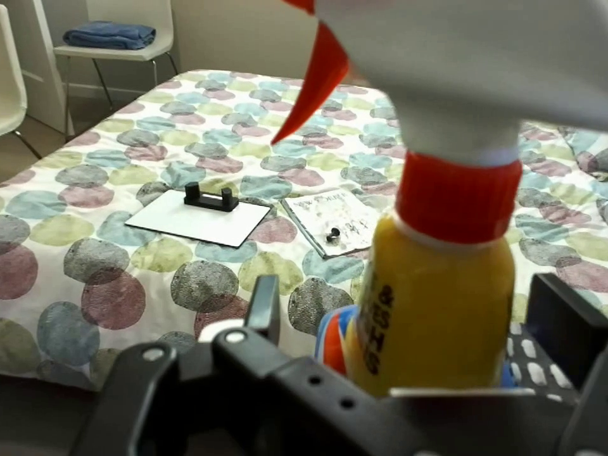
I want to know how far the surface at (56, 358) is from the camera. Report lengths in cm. Approximately 94 centimeters
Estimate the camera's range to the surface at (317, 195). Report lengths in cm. Approximately 124 centimeters
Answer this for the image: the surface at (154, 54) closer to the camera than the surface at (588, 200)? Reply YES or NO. NO
